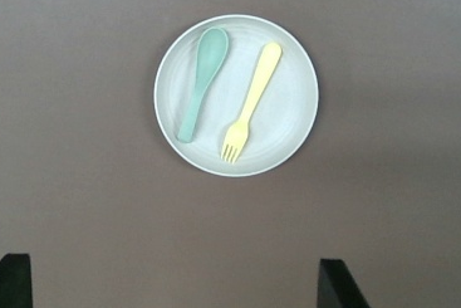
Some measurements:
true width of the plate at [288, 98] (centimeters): 20.2
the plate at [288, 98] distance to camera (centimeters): 61.0
